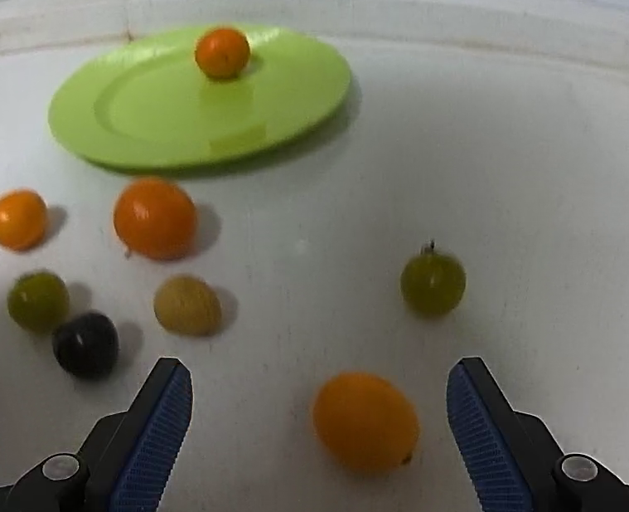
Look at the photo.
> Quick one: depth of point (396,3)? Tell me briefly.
That's 42.1 centimeters.
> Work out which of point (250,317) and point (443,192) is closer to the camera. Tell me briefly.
It looks like point (250,317) is nearer.
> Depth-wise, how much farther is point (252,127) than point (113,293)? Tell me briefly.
Depth difference is 8.9 centimeters.
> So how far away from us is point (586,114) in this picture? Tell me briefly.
Approximately 35.9 centimeters.
